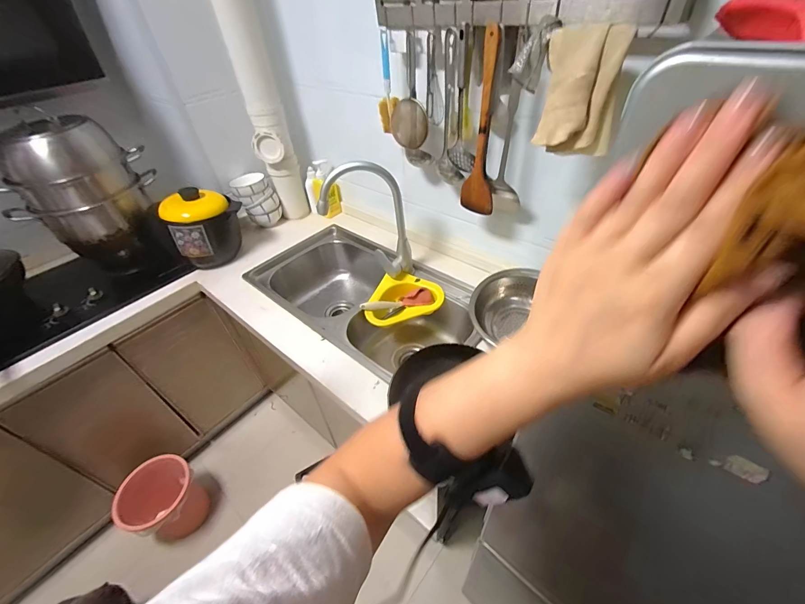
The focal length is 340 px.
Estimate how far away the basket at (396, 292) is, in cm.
100.0
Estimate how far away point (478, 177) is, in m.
0.741
